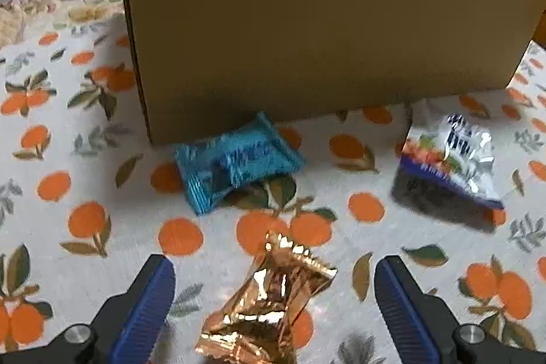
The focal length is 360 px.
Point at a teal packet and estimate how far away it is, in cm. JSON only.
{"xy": [235, 162], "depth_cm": 16.9}
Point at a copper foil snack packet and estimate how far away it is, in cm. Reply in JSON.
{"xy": [265, 315], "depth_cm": 11.9}
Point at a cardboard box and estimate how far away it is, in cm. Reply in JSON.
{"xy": [327, 12], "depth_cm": 16.3}
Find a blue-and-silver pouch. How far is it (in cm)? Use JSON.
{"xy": [453, 159], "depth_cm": 18.5}
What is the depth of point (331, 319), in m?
0.14
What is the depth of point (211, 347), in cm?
10.7
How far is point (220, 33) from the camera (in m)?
0.15
